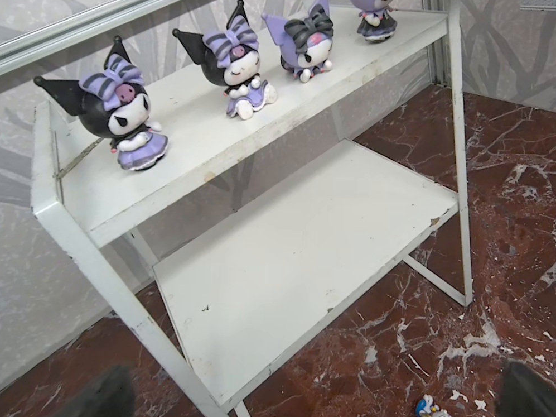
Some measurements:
Counting sideways only, which of the lavender-headed toy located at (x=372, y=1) or the lavender-bowed figurine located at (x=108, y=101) sits farther from the left side of the frame? The lavender-headed toy.
Suppose the lavender-headed toy stays put and the lavender-bowed figurine is blown away from it. Would the lavender-bowed figurine drift to the right in the photo? No.
